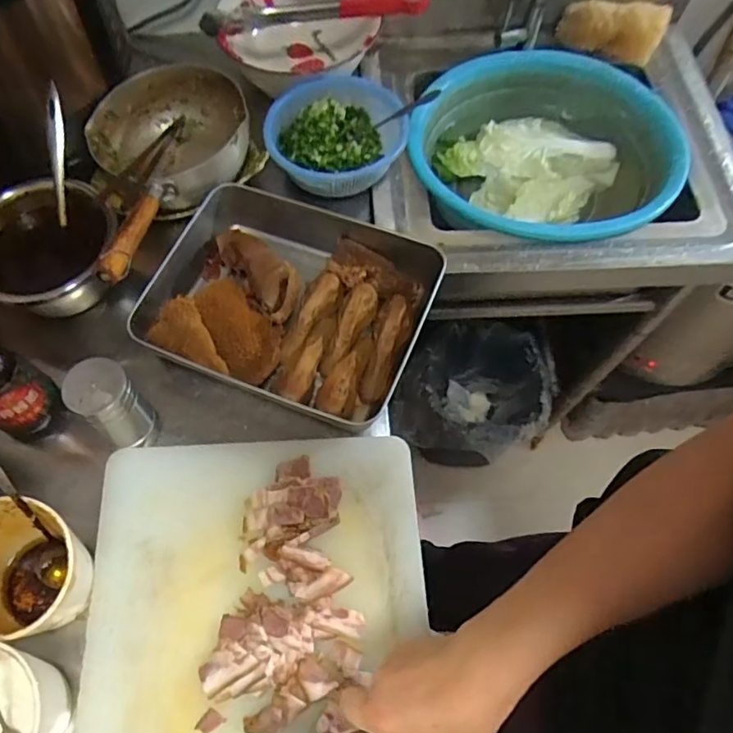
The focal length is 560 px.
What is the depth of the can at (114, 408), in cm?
56.9
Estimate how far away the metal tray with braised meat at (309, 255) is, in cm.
64.6
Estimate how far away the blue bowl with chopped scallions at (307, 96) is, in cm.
71.9
